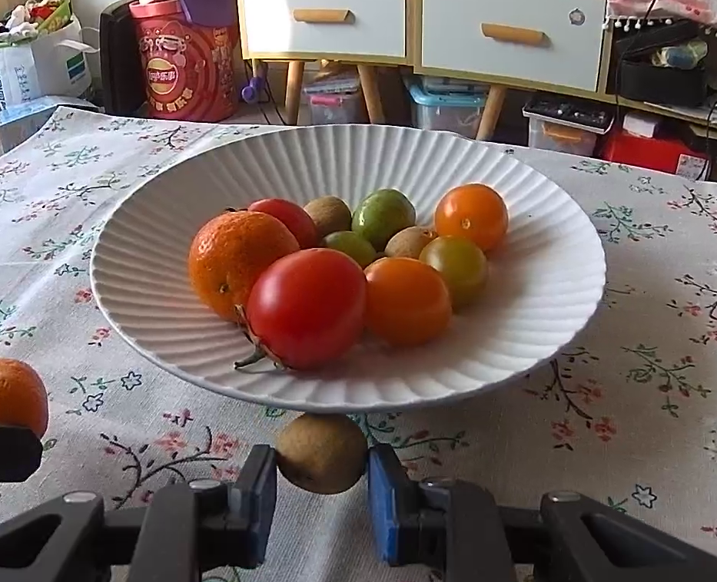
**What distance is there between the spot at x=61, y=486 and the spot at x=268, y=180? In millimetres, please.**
Estimated: 184 millimetres.

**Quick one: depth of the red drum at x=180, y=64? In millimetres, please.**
The red drum at x=180, y=64 sits about 1288 millimetres away.

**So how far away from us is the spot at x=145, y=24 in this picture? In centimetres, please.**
Roughly 123.3 centimetres.

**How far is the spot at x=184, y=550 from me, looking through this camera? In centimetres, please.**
That's 6.9 centimetres.

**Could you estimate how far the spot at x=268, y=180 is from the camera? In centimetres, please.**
29.4 centimetres or so.

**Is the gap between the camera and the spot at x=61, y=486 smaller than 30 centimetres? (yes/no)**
yes

